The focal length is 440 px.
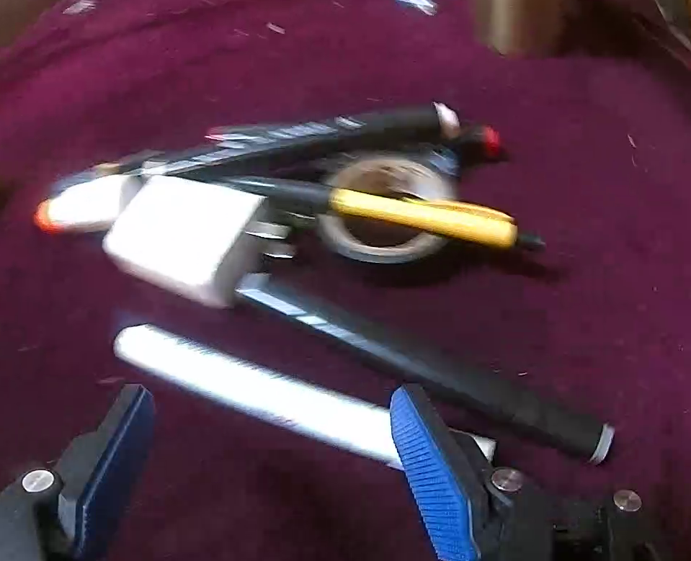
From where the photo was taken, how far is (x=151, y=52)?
322 mm

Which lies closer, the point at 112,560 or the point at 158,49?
the point at 112,560

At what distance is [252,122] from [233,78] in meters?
0.06

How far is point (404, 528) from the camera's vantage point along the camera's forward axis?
125mm

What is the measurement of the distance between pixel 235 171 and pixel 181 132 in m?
0.09

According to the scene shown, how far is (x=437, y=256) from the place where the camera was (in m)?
0.18

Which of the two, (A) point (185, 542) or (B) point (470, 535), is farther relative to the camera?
(A) point (185, 542)

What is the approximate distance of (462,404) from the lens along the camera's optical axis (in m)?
0.14

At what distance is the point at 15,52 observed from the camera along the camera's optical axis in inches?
17.52

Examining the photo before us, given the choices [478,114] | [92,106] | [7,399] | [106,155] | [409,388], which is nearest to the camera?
[409,388]

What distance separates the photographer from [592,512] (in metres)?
0.07

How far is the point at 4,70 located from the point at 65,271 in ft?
1.50

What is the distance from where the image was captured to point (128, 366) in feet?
0.55

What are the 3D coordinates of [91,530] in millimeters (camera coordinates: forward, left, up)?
(61, 43, -46)

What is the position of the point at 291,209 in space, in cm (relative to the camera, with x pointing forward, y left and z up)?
(17.0, 2.1, 2.7)

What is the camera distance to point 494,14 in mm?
229

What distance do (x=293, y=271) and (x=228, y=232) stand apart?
0.107 feet

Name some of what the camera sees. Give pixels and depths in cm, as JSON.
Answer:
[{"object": "white charger", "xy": [192, 243], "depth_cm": 16.2}, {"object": "tape roll", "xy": [394, 255], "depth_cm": 15.8}, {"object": "white marker", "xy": [249, 391], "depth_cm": 14.6}, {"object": "black marker", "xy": [437, 373], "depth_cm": 14.0}, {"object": "yellow pen", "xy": [437, 218], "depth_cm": 15.5}]
